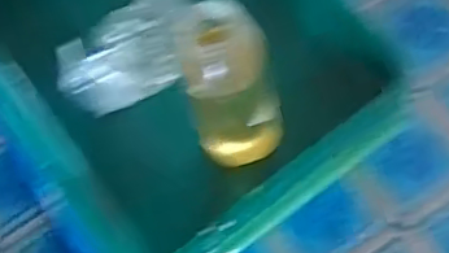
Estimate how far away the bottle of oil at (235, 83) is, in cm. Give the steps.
Edges: (210, 0), (248, 165)
Actual size ~ 12.6 cm
Size in pixels = sqrt((248 - 210)**2 + (165 - 0)**2) = 169 px
Focal length ~ 720 px
Distance from the camera = focal length * actual size / size in pixels = 720 * 12.6 / 169 = 53.7 cm
